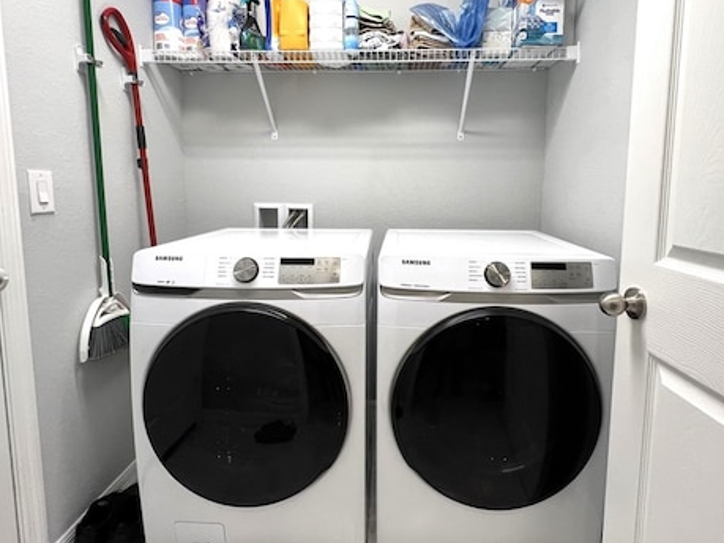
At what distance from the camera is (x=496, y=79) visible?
5.50ft

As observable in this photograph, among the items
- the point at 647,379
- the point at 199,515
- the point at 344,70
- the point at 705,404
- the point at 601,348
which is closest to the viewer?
the point at 705,404

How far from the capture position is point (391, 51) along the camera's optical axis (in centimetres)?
141

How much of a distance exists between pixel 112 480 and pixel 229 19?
178cm

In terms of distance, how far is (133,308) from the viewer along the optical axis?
116 centimetres

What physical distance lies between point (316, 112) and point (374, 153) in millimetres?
332

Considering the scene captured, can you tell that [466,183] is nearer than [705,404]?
No

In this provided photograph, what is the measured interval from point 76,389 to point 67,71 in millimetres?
1009

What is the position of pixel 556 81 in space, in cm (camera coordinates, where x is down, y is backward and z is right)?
(-83, -158, 84)

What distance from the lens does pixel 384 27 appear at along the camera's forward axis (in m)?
1.43

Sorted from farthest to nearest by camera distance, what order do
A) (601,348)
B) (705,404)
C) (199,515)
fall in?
1. (199,515)
2. (601,348)
3. (705,404)

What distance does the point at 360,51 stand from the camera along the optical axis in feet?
4.58

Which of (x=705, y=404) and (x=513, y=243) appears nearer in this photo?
(x=705, y=404)

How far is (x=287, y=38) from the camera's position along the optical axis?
1424mm

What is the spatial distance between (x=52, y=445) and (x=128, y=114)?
3.73 ft

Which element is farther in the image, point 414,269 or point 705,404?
point 414,269

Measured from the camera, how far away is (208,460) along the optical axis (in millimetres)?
1234

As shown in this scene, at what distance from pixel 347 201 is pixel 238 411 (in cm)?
104

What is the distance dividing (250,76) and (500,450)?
5.88 ft

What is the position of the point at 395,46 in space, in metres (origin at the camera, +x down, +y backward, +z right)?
(-0.87, -1.43, 0.13)

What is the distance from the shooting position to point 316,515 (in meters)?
1.27

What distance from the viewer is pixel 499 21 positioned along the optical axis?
1377 millimetres

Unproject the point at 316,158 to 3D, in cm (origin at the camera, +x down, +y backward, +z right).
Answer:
(-55, -184, -21)
